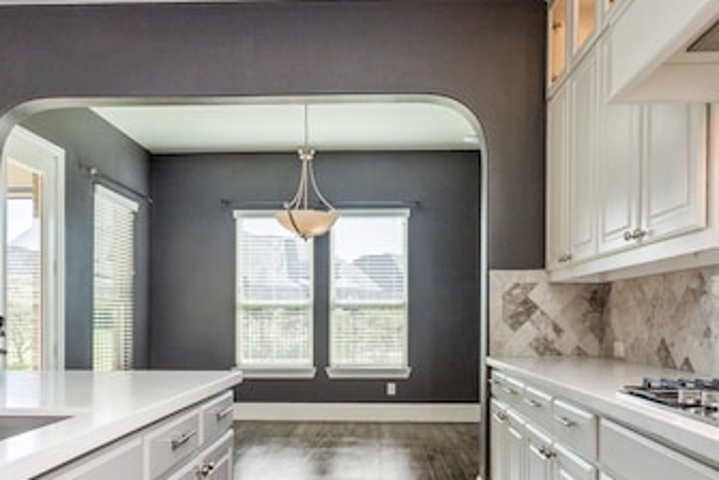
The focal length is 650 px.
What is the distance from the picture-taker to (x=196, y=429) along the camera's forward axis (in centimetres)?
201

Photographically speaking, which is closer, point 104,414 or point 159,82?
point 104,414

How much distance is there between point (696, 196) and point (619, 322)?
156 cm

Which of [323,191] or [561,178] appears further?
[323,191]

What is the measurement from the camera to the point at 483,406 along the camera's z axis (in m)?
3.66

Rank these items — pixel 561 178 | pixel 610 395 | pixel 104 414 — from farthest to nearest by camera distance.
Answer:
pixel 561 178
pixel 610 395
pixel 104 414

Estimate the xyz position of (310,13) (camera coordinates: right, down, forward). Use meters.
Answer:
(-0.28, -1.24, 3.85)

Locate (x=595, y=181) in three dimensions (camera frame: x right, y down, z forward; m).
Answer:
(1.03, -0.25, 2.92)

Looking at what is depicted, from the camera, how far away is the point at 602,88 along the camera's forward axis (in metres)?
2.84

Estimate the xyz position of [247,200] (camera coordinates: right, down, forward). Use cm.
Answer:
(-121, -40, 718)

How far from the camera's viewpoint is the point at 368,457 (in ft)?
16.6

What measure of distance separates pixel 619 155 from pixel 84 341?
4.57m

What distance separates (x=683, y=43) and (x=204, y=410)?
1.70 meters

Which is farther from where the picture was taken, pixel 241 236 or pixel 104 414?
pixel 241 236

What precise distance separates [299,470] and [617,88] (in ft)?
11.9

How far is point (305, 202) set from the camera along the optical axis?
705cm

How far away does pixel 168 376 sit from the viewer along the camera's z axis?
2.41 m

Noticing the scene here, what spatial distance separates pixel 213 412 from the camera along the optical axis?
2.24 metres

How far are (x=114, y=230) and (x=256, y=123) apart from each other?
66.9 inches

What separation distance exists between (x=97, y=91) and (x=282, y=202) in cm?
341

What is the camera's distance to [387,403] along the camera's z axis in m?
6.78

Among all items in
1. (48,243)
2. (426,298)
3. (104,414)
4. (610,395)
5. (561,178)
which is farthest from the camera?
(426,298)

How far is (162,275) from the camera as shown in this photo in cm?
715
